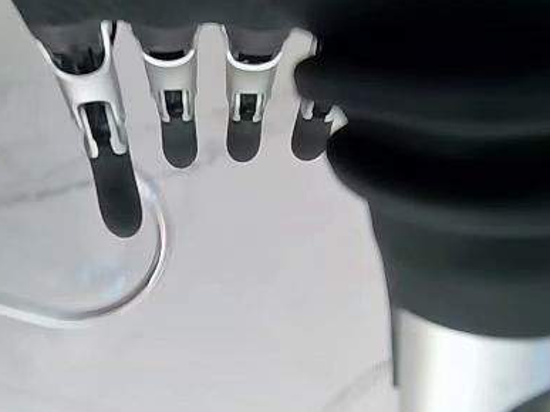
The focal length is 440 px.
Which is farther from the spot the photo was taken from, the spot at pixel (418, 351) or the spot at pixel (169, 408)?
the spot at pixel (169, 408)
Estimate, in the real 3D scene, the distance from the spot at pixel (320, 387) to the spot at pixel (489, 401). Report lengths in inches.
approximately 29.6 inches
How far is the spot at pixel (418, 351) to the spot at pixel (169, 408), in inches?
approximately 26.6 inches
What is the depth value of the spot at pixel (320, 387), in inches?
approximately 29.8 inches
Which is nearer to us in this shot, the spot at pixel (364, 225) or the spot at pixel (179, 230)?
the spot at pixel (179, 230)
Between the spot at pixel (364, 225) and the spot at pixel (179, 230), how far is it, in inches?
approximately 12.7 inches
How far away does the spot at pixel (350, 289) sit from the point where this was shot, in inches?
approximately 30.3 inches
